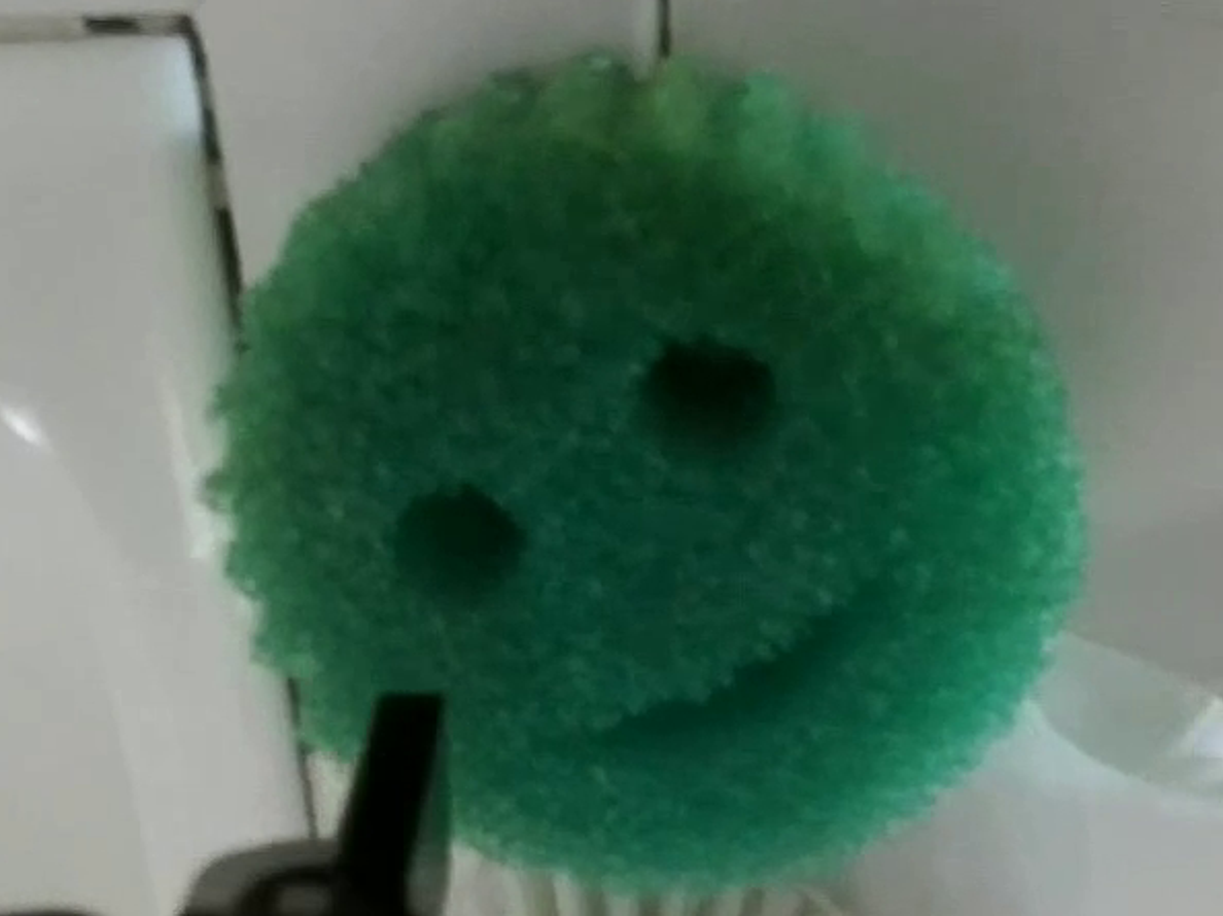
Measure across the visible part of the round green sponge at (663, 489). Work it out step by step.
True size ≈ 9.7 cm
Edge pixels: (280, 249), (1018, 712)
Size in pixels = √((1018 − 280)² + (712 − 249)²) = 871 px
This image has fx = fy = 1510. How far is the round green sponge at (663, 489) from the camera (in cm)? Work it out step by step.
Distance = focal length × true size ÷ size in pixels = 1510 × 9.7 ÷ 871 = 16.8 cm
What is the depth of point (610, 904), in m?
0.241
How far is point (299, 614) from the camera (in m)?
0.177
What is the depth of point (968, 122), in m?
0.180
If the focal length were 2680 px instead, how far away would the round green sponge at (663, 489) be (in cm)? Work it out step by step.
Distance = focal length × true size ÷ size in pixels = 2680 × 9.7 ÷ 871 = 29.8 cm
